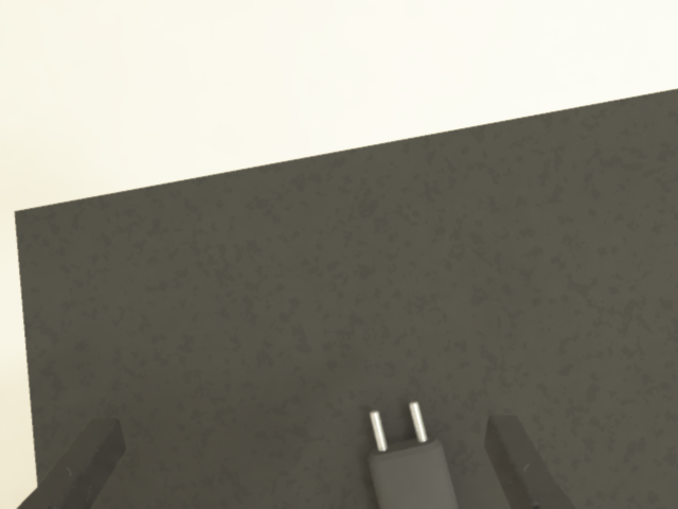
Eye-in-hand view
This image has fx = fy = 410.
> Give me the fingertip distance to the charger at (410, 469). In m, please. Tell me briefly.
About 0.087 m straight-line.
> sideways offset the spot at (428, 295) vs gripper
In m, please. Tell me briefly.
Just about 0.055 m right.
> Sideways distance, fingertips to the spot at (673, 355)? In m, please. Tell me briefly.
Around 0.168 m right.
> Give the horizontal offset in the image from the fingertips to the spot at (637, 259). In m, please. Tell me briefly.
Roughly 0.155 m right.
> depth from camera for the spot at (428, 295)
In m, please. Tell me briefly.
Roughly 0.205 m from the viewpoint.
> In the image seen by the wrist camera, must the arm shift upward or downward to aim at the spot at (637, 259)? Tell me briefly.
The answer is up.
